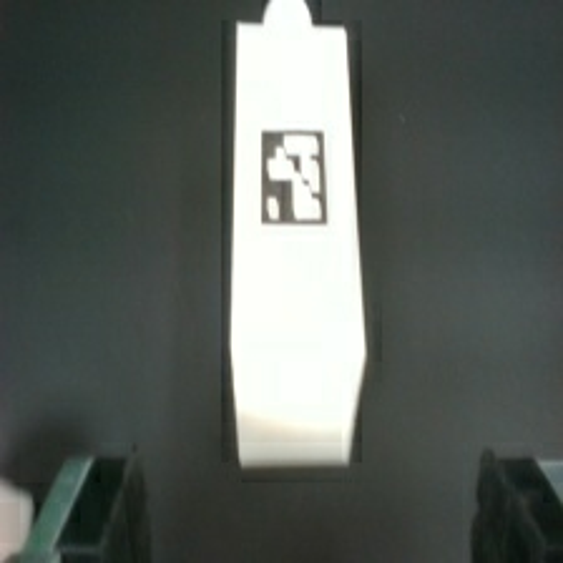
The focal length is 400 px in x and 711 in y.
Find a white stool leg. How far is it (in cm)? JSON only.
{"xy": [302, 252], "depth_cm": 10.8}
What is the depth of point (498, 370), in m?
0.14
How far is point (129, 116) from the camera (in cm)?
15.9
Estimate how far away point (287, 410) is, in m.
0.11
